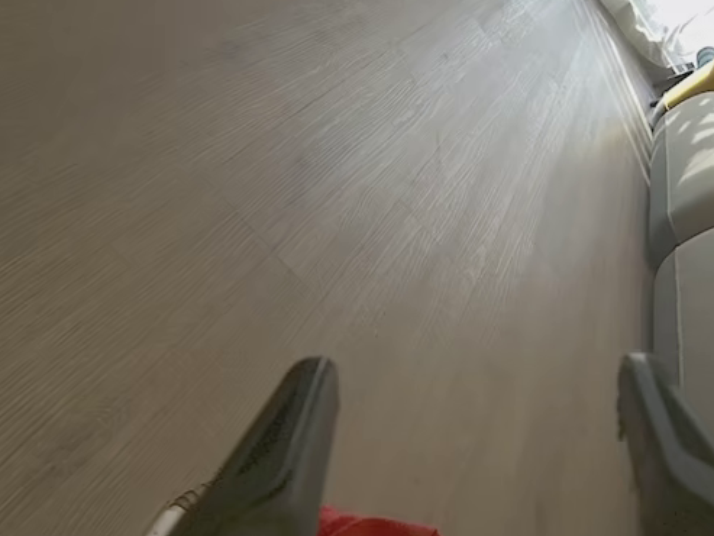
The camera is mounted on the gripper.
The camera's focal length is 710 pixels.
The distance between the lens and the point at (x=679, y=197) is 1.928 meters.
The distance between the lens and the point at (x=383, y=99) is 1.234 meters.
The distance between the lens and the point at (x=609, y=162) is 2.133 meters.
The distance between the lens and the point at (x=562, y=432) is 1.097 meters.
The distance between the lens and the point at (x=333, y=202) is 0.978 meters.
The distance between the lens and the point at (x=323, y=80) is 1.124 meters.
